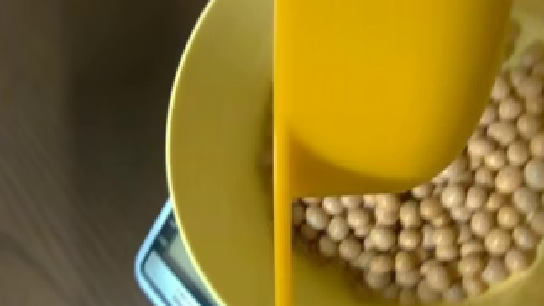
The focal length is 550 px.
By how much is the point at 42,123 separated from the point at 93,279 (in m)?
0.097

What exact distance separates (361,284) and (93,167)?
7.11 inches

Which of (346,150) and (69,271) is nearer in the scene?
(346,150)

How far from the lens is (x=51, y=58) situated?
0.317 meters

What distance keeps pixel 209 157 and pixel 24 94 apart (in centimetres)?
20.8

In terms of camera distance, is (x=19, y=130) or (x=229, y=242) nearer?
(x=229, y=242)

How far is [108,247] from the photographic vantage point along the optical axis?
27.9 centimetres

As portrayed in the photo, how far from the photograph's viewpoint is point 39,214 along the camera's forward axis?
0.309 metres

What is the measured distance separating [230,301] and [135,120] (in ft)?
0.517

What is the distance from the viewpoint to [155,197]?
26.8 cm

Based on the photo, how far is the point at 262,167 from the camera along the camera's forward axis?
0.180 m

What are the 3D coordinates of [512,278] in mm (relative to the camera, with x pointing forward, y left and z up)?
(144, -65, -34)

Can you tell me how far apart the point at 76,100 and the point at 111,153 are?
42 millimetres

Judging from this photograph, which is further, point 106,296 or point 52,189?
point 52,189

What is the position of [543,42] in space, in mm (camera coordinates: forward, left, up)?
(140, -69, 28)

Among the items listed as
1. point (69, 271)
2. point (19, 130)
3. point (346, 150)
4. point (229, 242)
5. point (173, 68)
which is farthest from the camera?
point (19, 130)

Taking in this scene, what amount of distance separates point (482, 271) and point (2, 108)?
0.297m

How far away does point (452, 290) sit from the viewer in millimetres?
150

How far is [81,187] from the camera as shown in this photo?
0.294 meters

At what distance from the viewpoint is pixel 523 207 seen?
144 millimetres

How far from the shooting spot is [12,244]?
0.318 meters

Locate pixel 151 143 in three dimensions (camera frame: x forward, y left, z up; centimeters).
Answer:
(27.3, 6.0, 0.4)

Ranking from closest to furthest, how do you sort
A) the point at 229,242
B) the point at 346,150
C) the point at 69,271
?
the point at 346,150, the point at 229,242, the point at 69,271
